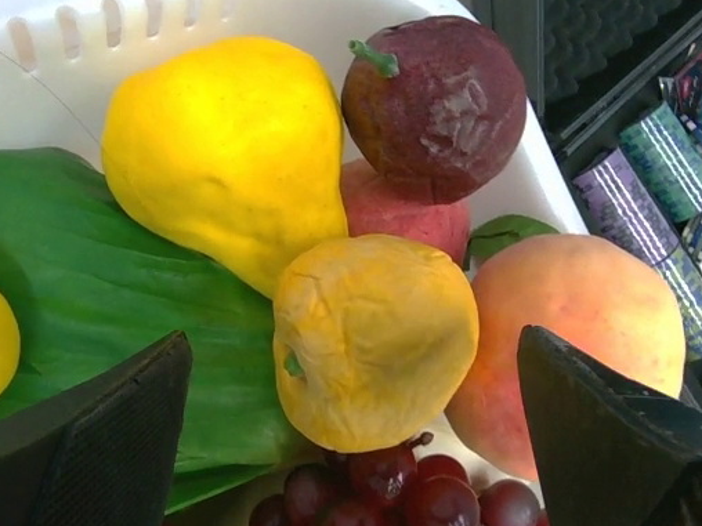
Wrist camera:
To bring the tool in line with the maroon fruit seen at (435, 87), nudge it right.
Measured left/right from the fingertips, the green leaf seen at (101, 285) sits 76 mm left.
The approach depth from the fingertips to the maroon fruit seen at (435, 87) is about 64 mm.
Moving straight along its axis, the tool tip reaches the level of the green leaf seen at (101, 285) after 28 mm.
